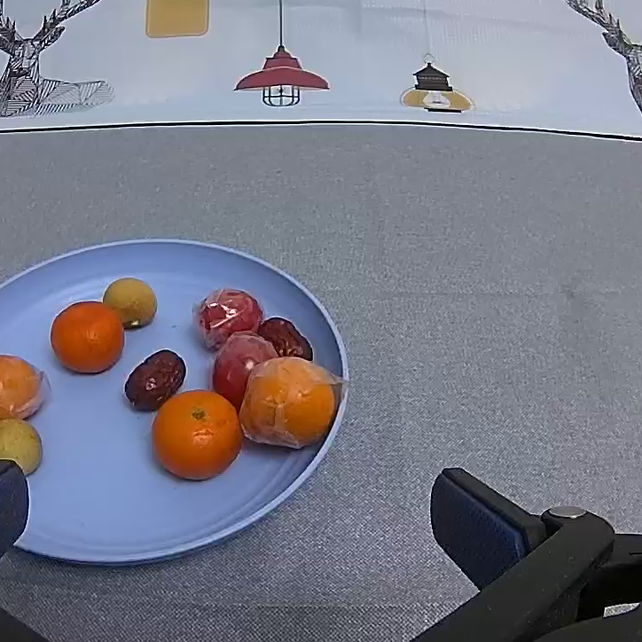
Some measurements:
Query: How broad is the plastic-wrapped orange fruit at (287, 408)?
Result: about 3.8 centimetres
Query: Give the depth of the blue plate at (100, 496) relative to the camera.
Result: about 27.5 centimetres
